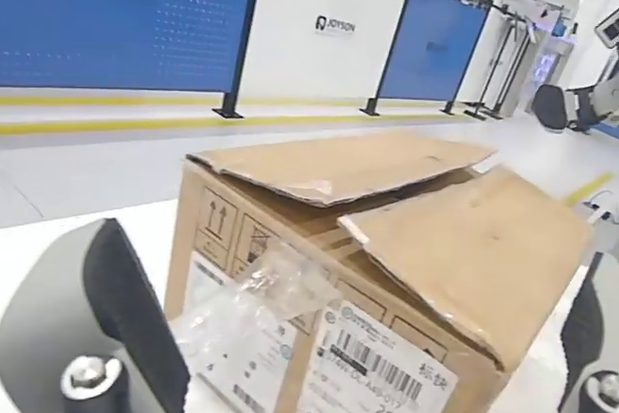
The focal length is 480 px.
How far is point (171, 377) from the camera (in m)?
0.100
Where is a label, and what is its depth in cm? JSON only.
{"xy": [371, 399], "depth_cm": 26.9}
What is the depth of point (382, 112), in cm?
389.8
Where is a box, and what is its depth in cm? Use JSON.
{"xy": [447, 264], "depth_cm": 28.0}
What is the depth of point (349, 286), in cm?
26.0
